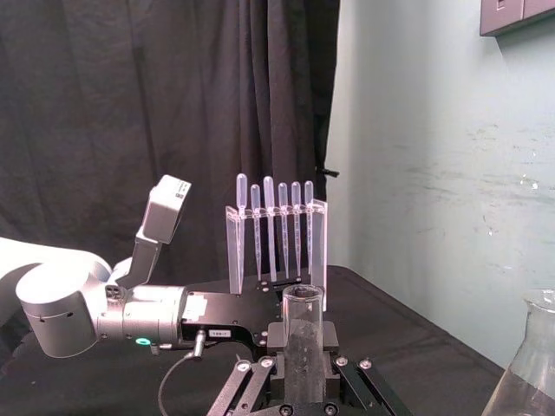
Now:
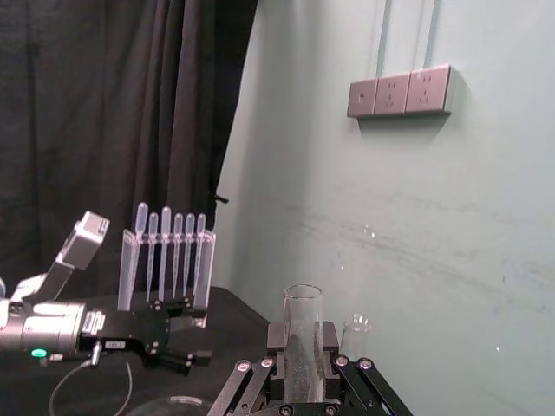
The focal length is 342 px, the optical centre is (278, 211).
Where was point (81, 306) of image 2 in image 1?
[180, 290]
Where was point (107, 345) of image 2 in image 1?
[211, 334]
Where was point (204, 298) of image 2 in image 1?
[321, 278]
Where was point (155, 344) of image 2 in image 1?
[264, 333]
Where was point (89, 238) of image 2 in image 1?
[165, 205]
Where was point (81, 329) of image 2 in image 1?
[182, 316]
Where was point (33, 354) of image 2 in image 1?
[138, 342]
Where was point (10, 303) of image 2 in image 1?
[107, 287]
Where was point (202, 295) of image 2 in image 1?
[319, 275]
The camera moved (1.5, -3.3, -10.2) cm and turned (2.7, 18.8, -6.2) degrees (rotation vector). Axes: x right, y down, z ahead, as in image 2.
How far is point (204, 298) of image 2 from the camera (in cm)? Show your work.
Match in image 1: (321, 278)
Lens distortion: small
Corrected for the turn = (321, 278) rotated by (-2.7, -18.8, 6.2) degrees = (199, 294)
Shift in x = 199 − 204 = -5 px, too small to triangulate
Estimated depth ≈ 67.3 cm
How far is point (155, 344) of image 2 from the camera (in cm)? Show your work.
Match in image 1: (264, 333)
Lens distortion: small
Corrected for the turn = (264, 333) rotated by (-2.7, -18.8, 6.2) degrees = (129, 353)
Shift in x = 129 − 155 = -26 px
Pixels from centre = 129 − 278 = -149 px
Depth = (focal length × move right − pixels from centre × move ahead) / shift = (342 × 1.5 − (-149) × (-10.2)) / (-26) = (513 − 1519.8) / (-26) = -1006.8 / (-26) = 38.7 cm
